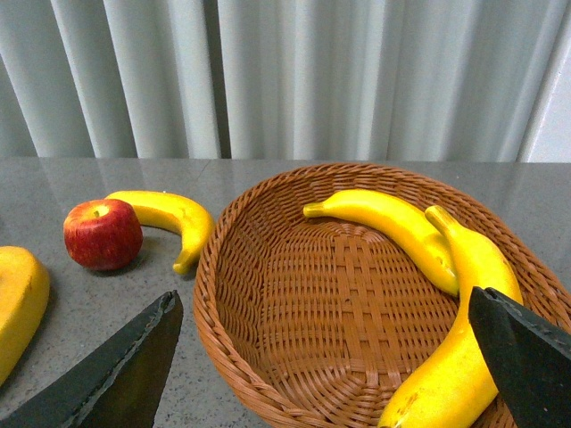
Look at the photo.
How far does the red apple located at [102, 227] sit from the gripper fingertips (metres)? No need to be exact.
Approximately 0.29 m.
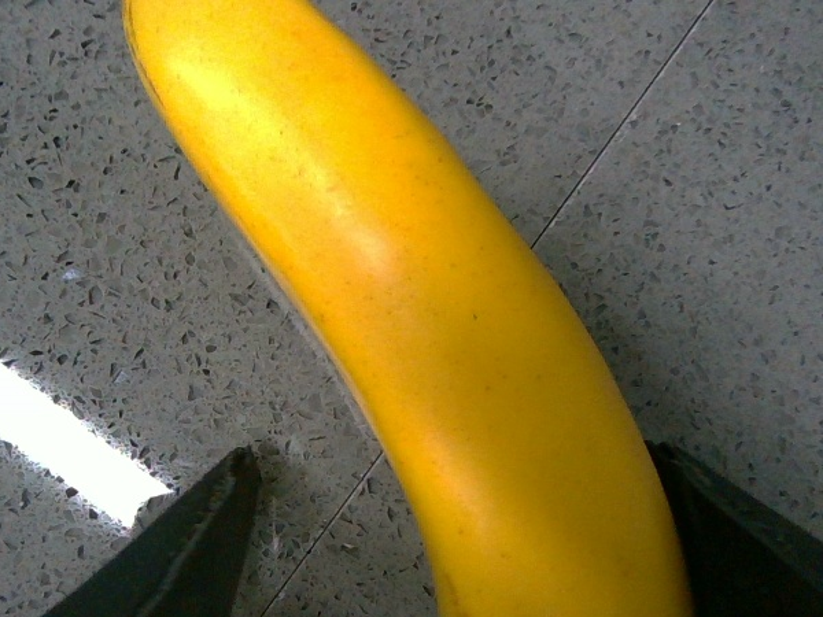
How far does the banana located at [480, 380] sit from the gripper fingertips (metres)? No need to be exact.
Approximately 0.03 m.
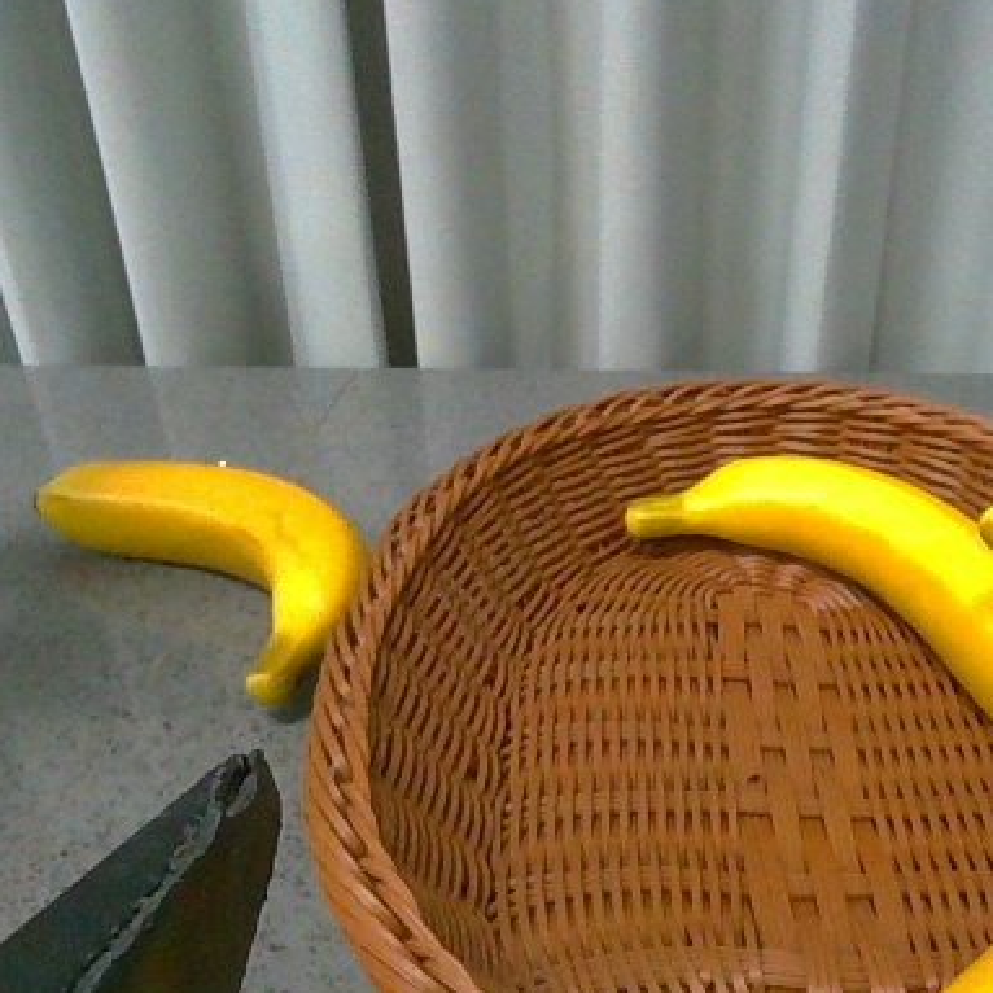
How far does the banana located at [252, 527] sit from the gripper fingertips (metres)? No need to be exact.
Approximately 0.32 m.
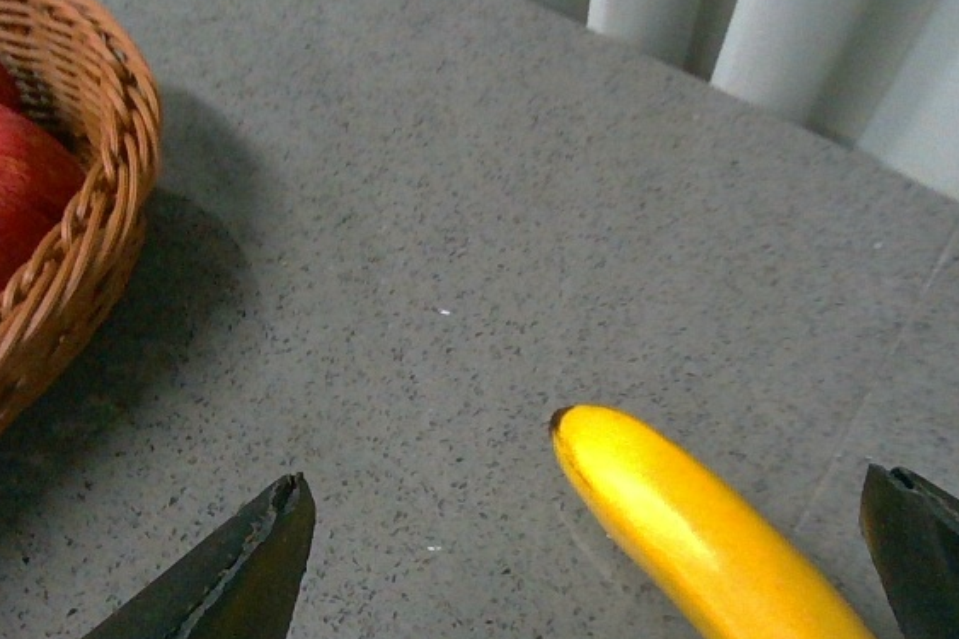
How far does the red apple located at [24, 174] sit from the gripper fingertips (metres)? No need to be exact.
Approximately 0.23 m.
